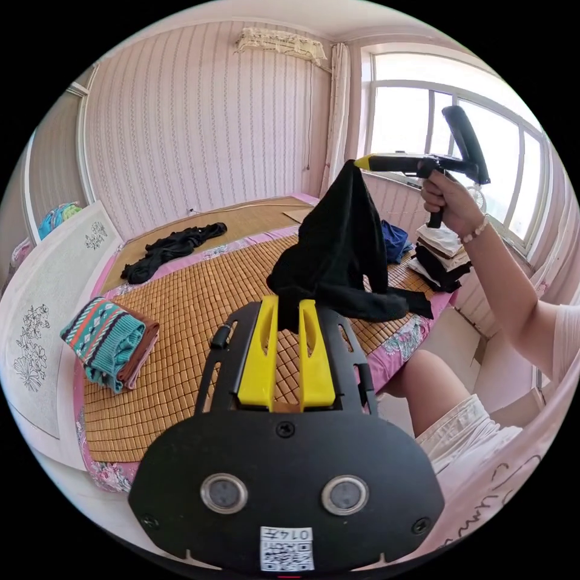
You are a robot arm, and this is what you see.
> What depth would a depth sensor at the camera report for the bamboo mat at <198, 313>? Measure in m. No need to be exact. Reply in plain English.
The camera is separated from the bamboo mat at <198, 313> by 0.69 m.
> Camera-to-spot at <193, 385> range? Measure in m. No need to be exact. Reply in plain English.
The camera depth at the spot at <193, 385> is 0.46 m.
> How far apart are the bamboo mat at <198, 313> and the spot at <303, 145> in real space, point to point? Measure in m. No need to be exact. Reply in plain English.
In the real scene, the bamboo mat at <198, 313> and the spot at <303, 145> are separated by 2.40 m, point to point.
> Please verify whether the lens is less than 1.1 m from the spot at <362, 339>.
Yes
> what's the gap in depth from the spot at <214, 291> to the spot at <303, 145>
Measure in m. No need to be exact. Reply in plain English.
The spot at <303, 145> is more remote from the camera than the spot at <214, 291> by 1.00 m.
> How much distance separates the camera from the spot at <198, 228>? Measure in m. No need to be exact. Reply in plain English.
Looking through the camera, the spot at <198, 228> is about 1.30 m away.
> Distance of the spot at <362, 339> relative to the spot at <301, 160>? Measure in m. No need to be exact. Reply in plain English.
The distance separating the spot at <301, 160> and the spot at <362, 339> is roughly 2.39 m.
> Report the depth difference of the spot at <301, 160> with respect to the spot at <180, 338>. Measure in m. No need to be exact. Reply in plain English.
The additional distance from the camera to the spot at <301, 160>, beyond the spot at <180, 338>, is 1.35 m.
